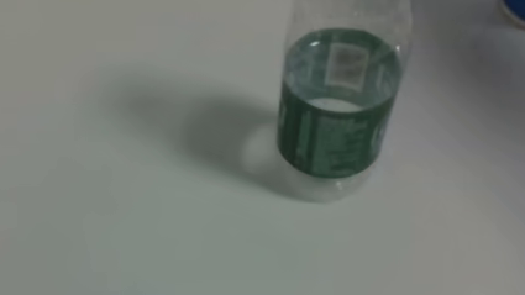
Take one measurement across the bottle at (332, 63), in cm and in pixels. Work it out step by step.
Physical span ≈ 5.6 cm
Opposite edges: (286, 58), (403, 72)
Span in the image = √((403 − 286)² + (72 − 58)²) = 118 px
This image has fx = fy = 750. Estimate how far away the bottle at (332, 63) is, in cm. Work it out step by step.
Distance = focal length × physical span ÷ span in the image = 750 × 5.6 ÷ 118 = 35.6 cm
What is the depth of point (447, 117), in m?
0.453
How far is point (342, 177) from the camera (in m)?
0.398
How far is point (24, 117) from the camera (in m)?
0.459
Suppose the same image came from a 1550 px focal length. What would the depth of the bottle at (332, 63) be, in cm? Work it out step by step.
Distance = focal length × physical span ÷ span in the image = 1550 × 5.6 ÷ 118 = 73.6 cm
